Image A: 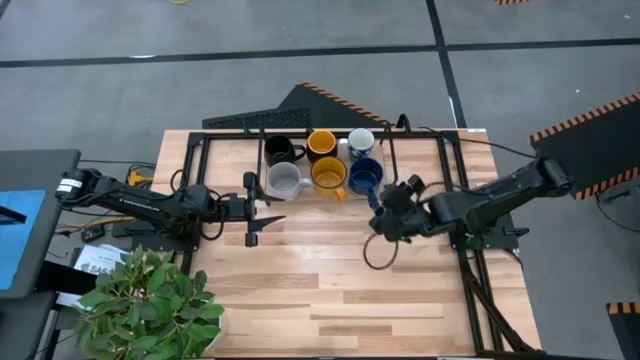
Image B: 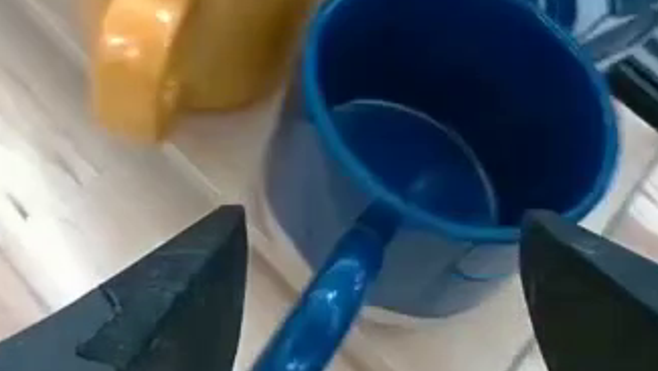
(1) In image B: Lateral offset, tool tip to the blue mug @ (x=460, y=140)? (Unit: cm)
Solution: right: 4.5
